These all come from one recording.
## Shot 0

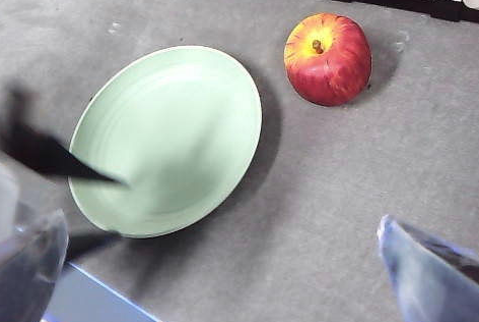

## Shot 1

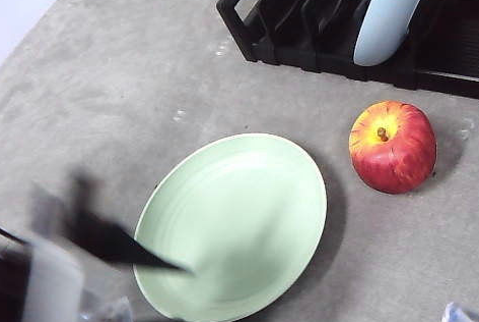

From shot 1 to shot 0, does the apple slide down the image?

no

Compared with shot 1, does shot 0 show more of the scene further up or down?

down

